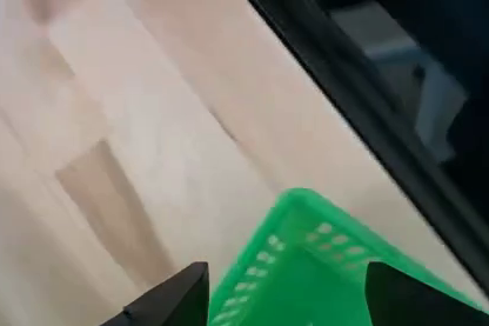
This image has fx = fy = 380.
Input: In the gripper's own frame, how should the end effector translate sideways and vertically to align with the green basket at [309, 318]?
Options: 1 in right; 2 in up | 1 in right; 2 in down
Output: 1 in right; 2 in down
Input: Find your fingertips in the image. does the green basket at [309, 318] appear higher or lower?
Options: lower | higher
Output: lower
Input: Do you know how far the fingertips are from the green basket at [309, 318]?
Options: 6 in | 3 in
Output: 3 in
